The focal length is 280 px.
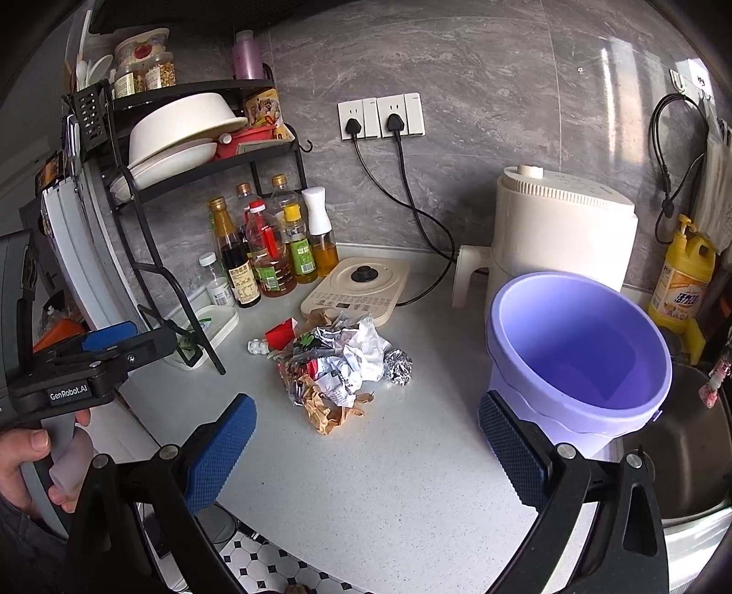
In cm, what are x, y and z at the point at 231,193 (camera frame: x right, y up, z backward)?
(-33.4, 29.8, -59.4)

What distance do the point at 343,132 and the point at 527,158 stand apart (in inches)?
14.27

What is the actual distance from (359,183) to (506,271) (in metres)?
0.378

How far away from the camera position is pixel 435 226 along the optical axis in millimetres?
547

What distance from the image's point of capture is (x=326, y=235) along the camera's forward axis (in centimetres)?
60.4

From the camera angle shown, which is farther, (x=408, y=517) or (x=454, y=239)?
(x=454, y=239)

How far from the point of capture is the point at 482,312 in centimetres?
47.2

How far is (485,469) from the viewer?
0.839ft

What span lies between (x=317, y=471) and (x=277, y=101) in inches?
26.95

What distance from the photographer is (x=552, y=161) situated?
363 mm

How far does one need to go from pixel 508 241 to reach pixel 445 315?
20.3cm

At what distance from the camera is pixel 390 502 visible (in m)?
0.244

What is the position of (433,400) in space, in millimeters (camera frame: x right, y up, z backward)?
(88, -113, -344)

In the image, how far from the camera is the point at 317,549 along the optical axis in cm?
20.5

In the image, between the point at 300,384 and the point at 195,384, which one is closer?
the point at 300,384

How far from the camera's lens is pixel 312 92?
457 millimetres

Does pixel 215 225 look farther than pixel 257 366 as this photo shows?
Yes
